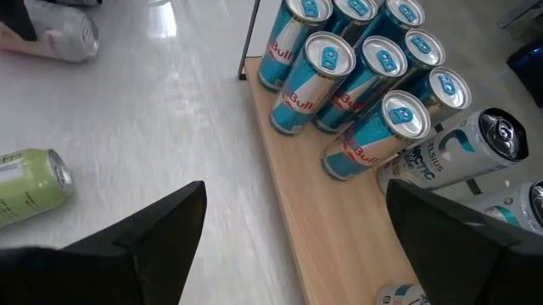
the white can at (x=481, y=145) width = 5.3 cm
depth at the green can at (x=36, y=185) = 25.8 cm
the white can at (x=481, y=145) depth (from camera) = 24.2 cm
